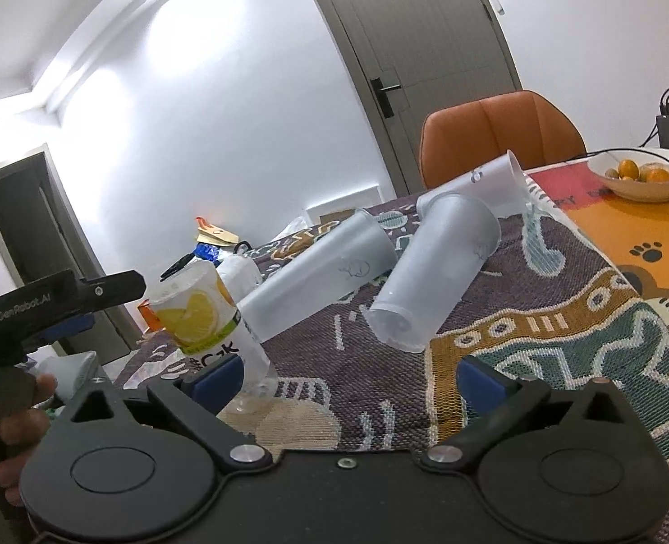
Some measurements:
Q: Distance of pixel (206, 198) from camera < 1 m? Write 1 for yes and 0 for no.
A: 0
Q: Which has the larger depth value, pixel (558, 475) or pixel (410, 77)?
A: pixel (410, 77)
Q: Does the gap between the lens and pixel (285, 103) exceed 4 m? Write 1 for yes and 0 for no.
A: 0
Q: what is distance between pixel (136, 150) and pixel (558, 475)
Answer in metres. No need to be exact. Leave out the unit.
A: 2.6
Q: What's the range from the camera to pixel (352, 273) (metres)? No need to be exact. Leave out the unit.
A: 0.4
